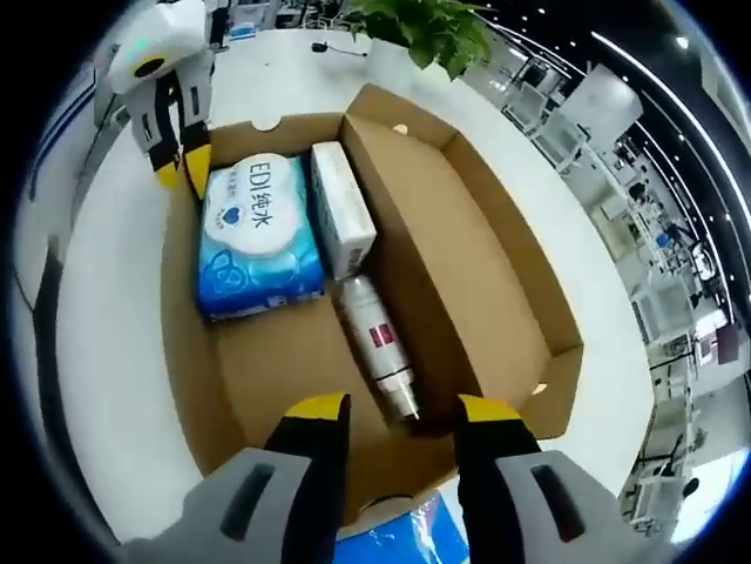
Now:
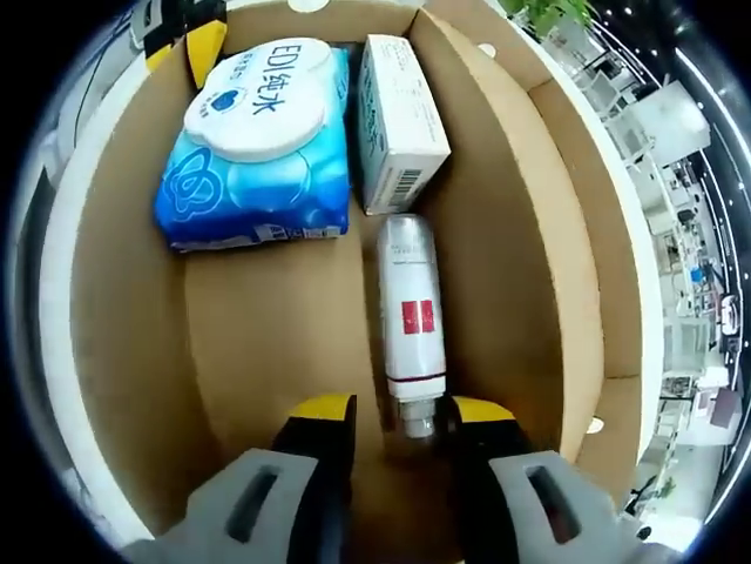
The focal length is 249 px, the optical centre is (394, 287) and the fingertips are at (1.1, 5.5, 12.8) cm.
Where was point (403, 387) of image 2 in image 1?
[386, 382]
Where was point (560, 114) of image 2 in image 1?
[468, 162]
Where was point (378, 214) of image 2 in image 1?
[342, 278]
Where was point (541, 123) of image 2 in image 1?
[452, 175]
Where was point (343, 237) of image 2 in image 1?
[322, 297]
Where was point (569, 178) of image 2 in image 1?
[482, 214]
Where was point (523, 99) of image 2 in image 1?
[435, 159]
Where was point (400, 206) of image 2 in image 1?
[354, 270]
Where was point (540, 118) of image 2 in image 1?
[452, 170]
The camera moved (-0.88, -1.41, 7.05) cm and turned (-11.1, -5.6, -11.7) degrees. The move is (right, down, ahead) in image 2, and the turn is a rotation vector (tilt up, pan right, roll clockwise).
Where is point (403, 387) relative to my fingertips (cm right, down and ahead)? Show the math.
In image 1: (386, 382)
Lens distortion: small
Corrected for the turn = (386, 382) rotated by (11.1, 5.6, 11.7) degrees = (397, 329)
Shift in y = 329 - 387 = -58 px
Pixels from centre = 329 - 287 = 42 px
Depth = (focal length * move down - pixels from centre * move ahead) / shift = (249 * (-1.41) - 42 * 7.05) / (-58) = (-351.09 - 296.1) / (-58) = -647.19 / (-58) = 11.2 cm
Right of the camera ≈ 0.4 cm
Down from the camera ≈ 4.8 cm
Offset = (right, down, depth) - fingertips = (0.4, 4.8, 11.2) - (1.1, 5.5, 12.8) = (-0.7, -0.7, -1.6) cm
Between the fingers? yes
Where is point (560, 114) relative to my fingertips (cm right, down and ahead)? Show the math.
In image 1: (468, 162)
Lens distortion: too large to triangulate
Estimated depth ≈ 15.3 cm
Right of the camera ≈ 15.8 cm
Down from the camera ≈ -16.5 cm
Offset = (right, down, depth) - fingertips = (15.8, -16.5, 15.3) - (1.1, 5.5, 12.8) = (14.7, -22.0, 2.5) cm
Between the fingers? no
